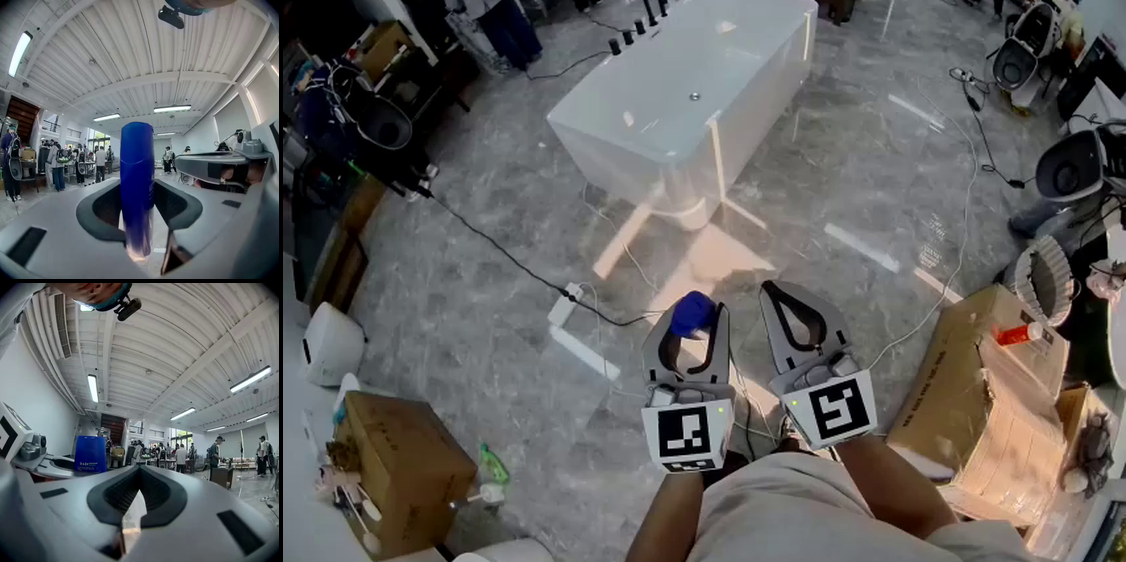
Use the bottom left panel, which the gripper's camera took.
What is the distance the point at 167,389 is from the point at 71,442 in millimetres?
4893

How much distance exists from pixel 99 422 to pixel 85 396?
207.2 cm

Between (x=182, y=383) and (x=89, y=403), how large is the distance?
3.721m

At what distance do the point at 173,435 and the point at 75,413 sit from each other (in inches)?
268.62

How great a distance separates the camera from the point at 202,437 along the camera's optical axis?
532.1cm

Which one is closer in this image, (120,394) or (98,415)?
(120,394)

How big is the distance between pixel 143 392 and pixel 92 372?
1.587 metres

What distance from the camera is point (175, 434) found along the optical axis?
6294 mm

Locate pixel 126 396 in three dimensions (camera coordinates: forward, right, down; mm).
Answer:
(2845, -475, -927)

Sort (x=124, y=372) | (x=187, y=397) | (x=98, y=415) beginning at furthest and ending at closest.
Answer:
(x=98, y=415)
(x=187, y=397)
(x=124, y=372)

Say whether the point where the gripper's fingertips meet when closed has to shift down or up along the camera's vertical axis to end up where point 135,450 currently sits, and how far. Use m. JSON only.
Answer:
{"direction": "down", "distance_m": 1.044}

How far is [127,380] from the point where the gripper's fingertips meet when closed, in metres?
2.348

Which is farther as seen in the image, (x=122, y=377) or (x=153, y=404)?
(x=153, y=404)

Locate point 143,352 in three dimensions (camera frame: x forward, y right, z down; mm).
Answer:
(1333, 82, -1373)

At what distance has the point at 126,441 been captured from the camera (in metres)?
3.834

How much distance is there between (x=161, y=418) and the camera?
4.305 metres

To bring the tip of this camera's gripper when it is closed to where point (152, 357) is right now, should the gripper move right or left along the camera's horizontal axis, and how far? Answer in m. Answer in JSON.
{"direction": "right", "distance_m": 0.280}

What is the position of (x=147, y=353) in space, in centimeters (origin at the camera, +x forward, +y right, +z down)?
(134.8, 15.7, -136.0)

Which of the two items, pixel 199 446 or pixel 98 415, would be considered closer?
pixel 98 415

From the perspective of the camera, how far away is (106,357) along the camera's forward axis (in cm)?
130.6

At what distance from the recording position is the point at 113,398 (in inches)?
117.39

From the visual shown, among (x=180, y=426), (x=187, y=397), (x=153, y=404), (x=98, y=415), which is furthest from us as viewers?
(x=180, y=426)

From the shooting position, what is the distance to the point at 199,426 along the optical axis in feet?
15.540

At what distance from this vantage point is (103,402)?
3150 millimetres

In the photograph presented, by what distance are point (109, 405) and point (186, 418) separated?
143.64 inches

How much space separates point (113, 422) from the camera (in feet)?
14.757

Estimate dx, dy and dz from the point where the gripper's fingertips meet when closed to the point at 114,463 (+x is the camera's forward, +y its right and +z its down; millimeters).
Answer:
(3195, -1110, 1732)
